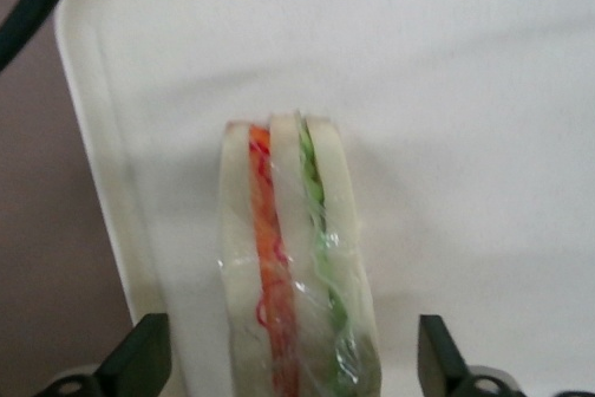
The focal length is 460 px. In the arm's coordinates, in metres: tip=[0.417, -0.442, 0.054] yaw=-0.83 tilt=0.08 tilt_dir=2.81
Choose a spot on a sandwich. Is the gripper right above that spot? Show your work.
Sandwich: at (293, 290)
Where the gripper would land: (297, 324)
Error right in the picture ~ 0.001 m
Error up in the picture ~ 0.021 m
Picture right, in the arm's axes = (cos(yaw), sin(yaw)) = (cos(-0.83), sin(-0.83)) = (0.675, -0.738)
Picture up, in the arm's axes = (-sin(yaw), cos(yaw)) = (0.738, 0.675)
Move = error right * picture right + error up * picture up = 0.001 * (0.675, -0.738) + 0.021 * (0.738, 0.675) = (0.016, 0.013) m
New position = tip + move = (0.417, -0.442) + (0.016, 0.013) = (0.433, -0.429) m
Length of the move = sqrt(0.016**2 + 0.013**2) = 0.021 m
Lined up (within 0.02 m)? 0.021 >= 0.02, so no
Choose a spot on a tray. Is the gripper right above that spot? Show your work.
Tray: at (518, 77)
Where the gripper would land: (297, 324)
Error right in the picture ~ 0.087 m
Error up in the picture ~ 0.086 m
Picture right, in the arm's axes = (cos(yaw), sin(yaw)) = (cos(-0.83), sin(-0.83)) = (0.675, -0.738)
Picture up, in the arm's axes = (-sin(yaw), cos(yaw)) = (0.738, 0.675)
Move = error right * picture right + error up * picture up = 0.087 * (0.675, -0.738) + 0.086 * (0.738, 0.675) = (0.122, -0.006) m
New position = tip + move = (0.417, -0.442) + (0.122, -0.006) = (0.539, -0.448) m
Length of the move = sqrt(0.122**2 + (-0.006)**2) = 0.122 m
Lined up (within 0.02 m)? 0.122 >= 0.02, so no
